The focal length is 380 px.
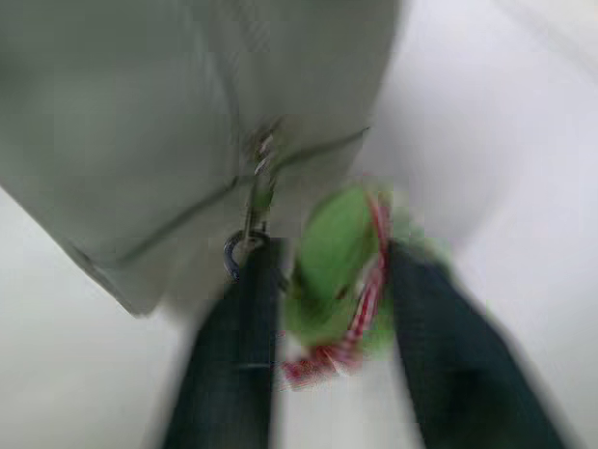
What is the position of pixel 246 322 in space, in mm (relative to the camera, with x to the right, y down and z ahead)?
(-10, 18, 70)

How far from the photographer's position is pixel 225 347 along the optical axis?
0.07m

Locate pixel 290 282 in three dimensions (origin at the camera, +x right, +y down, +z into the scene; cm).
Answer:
(-0.2, 1.5, 9.7)

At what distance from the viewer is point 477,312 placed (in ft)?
0.24

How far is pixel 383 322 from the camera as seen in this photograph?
9.5 centimetres

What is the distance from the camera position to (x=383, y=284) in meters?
0.09

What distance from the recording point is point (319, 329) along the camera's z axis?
9.9cm

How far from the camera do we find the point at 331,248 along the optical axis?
0.294ft

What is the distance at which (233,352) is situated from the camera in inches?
2.54

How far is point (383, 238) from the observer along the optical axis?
9.1cm

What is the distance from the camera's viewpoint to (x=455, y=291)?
78 mm

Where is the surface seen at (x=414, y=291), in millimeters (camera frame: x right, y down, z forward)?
(23, 13, 77)

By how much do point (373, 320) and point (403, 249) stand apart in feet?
0.07
